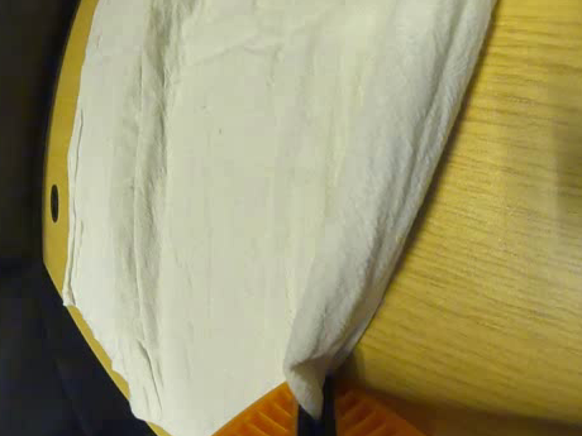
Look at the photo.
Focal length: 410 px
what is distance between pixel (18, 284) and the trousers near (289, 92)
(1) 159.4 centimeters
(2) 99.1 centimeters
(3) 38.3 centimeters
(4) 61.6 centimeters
(4) 61.6 centimeters

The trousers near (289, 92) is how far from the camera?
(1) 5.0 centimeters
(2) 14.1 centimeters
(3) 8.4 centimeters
(2) 14.1 centimeters

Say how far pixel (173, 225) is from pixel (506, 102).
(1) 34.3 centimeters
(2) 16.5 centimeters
(2) 16.5 centimeters

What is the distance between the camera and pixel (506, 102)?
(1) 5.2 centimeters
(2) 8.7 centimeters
(2) 8.7 centimeters

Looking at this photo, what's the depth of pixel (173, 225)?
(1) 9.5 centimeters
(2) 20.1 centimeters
(2) 20.1 centimeters

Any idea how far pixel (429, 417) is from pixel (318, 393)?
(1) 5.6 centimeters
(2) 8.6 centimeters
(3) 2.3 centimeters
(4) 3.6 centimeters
(4) 3.6 centimeters

